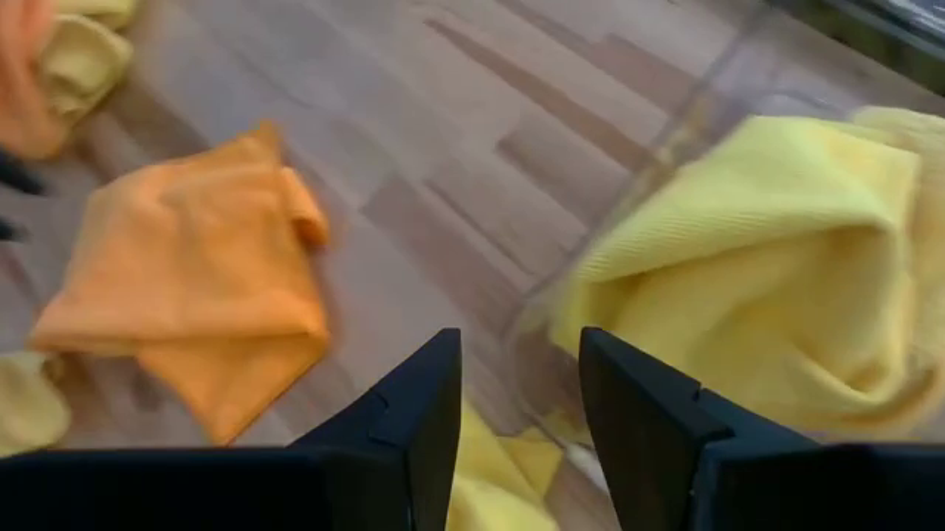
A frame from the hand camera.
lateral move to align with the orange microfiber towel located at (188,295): 0.205 m left
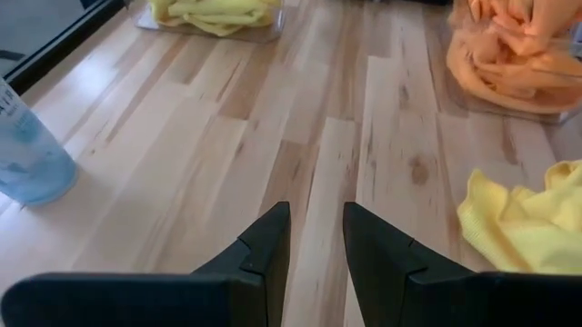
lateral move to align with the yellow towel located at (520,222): 0.168 m right
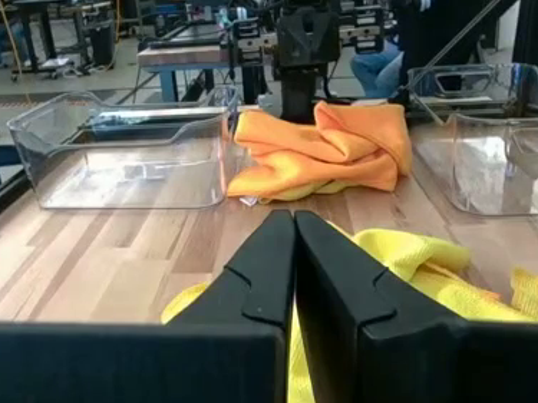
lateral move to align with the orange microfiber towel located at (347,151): 0.093 m right
